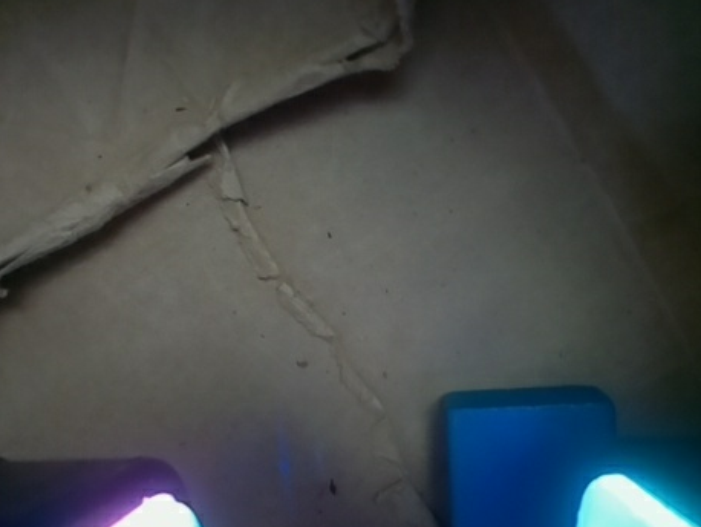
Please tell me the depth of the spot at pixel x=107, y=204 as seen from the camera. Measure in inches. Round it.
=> 4 in from the camera.
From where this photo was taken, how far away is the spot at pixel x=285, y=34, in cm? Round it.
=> 10 cm from the camera.
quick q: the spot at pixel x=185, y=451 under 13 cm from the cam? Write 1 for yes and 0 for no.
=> 1
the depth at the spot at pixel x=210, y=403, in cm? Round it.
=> Roughly 10 cm.
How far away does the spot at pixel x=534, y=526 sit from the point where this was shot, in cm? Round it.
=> The spot at pixel x=534, y=526 sits about 9 cm away.
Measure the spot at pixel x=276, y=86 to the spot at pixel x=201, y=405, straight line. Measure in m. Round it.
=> 0.06 m or so.
